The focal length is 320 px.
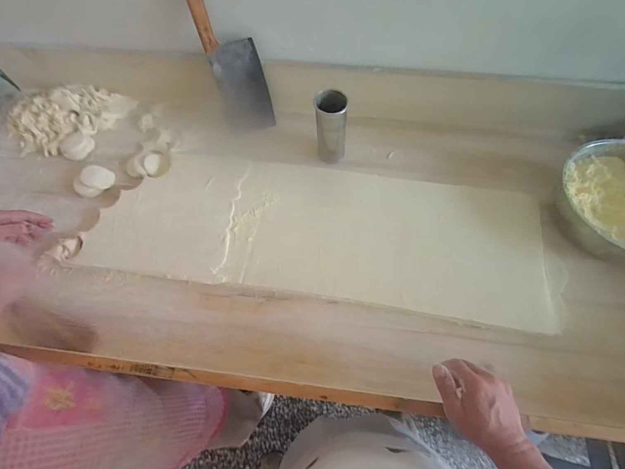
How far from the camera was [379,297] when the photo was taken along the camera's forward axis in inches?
23.20

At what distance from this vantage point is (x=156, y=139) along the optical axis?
81.9cm

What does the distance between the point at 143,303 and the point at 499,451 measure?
0.619 meters

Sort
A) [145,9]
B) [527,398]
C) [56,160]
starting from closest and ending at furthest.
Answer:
1. [527,398]
2. [145,9]
3. [56,160]

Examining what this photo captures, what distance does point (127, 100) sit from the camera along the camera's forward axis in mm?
892

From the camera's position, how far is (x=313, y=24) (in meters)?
0.672

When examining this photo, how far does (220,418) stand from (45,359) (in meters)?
0.399

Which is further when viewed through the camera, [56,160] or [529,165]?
[56,160]

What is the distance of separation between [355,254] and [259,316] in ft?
0.718

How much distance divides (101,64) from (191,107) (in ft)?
0.755

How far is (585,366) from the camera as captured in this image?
532mm

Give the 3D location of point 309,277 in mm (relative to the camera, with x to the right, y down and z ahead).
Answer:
(-5, 82, 610)

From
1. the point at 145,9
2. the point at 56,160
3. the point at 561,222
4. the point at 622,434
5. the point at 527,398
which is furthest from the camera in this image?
the point at 56,160

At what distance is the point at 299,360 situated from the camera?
0.572 metres

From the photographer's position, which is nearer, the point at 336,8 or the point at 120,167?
the point at 336,8

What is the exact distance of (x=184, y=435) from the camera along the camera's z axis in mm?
644

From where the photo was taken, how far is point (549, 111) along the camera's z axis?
2.259 feet

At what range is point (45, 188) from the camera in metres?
0.778

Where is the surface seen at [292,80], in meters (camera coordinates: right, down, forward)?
(-0.045, -0.355, 0.745)

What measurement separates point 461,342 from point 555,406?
0.575ft

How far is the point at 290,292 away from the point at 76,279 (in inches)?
16.72

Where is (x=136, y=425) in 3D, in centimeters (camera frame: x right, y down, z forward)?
(-29.0, 31.8, 54.3)

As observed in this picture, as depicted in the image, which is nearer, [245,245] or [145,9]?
[245,245]
